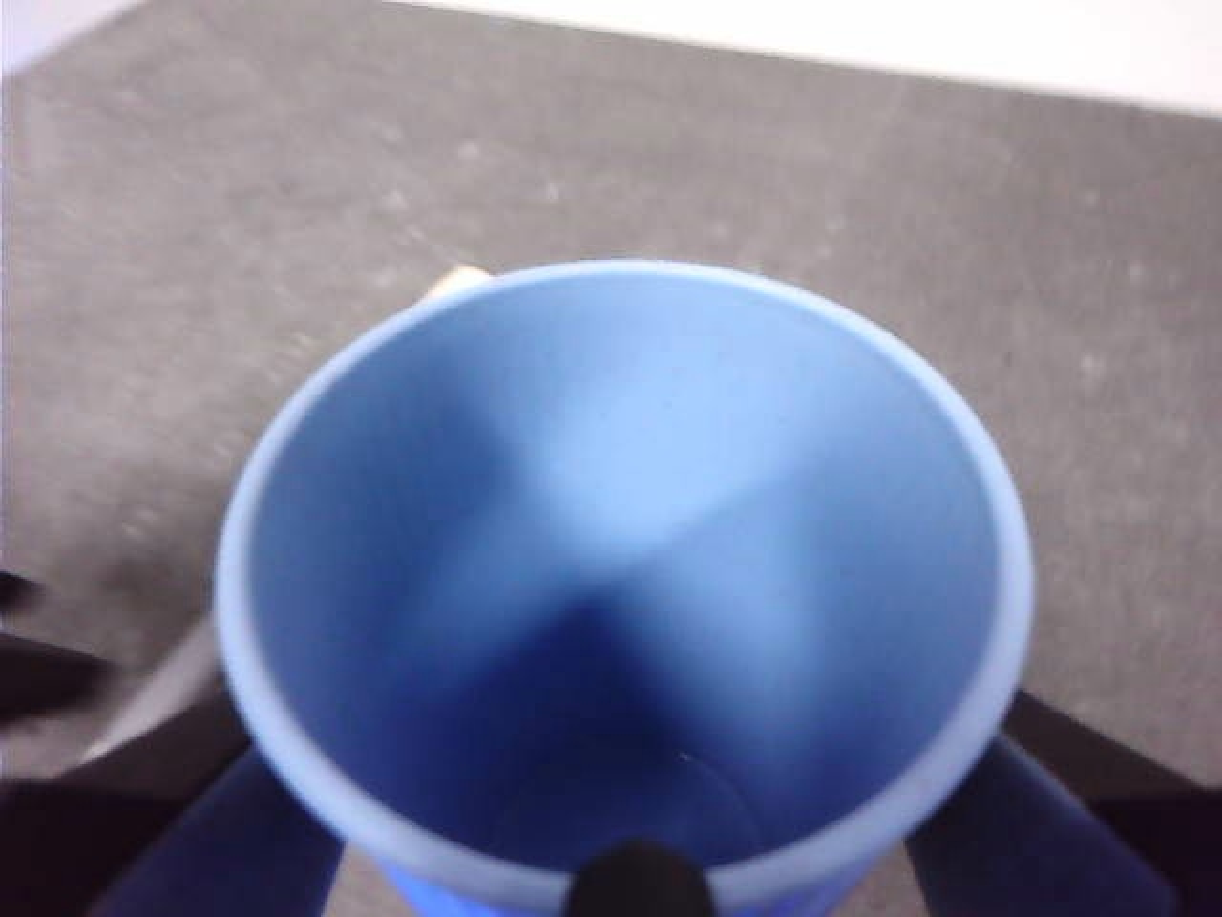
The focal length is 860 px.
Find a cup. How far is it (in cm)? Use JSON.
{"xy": [631, 556], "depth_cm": 13.6}
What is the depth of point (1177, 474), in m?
0.38
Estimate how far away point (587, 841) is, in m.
0.15
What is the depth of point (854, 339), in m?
0.10
